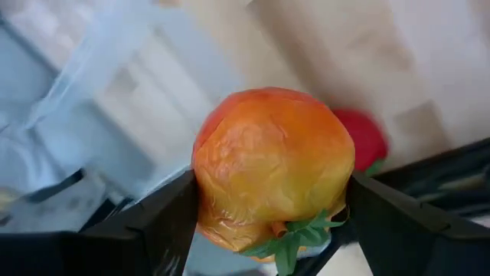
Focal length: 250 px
The up/down move of the end effector in its own frame that lines it up with the orange-red tomato is 0.016 m up.
